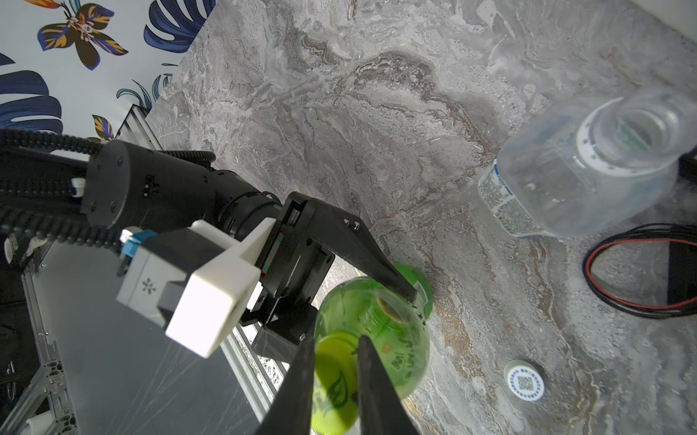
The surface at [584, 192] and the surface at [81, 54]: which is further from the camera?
The surface at [81, 54], it's more distant.
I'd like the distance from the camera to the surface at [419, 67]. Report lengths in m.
The camera is 0.323 m from the surface at [419, 67].
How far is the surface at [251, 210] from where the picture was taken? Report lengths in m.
It's roughly 0.196 m from the lens.
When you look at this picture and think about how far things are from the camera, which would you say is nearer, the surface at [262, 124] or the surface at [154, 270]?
The surface at [154, 270], by the look of it.
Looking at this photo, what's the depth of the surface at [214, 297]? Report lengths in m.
0.096 m.
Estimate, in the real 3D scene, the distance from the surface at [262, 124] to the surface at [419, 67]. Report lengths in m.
Approximately 0.256 m.
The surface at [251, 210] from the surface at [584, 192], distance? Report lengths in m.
I'd say 0.206 m.
